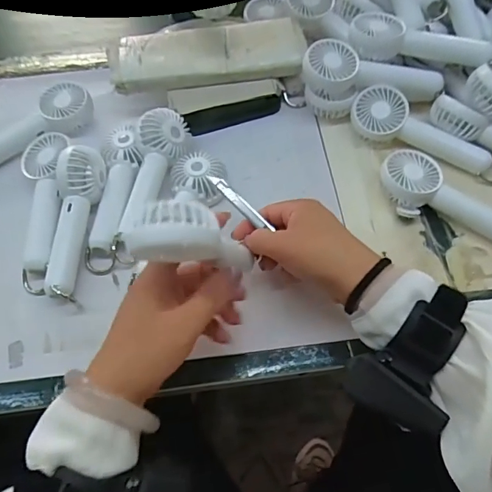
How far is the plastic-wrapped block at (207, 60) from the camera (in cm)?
50.0
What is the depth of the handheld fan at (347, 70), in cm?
46.5
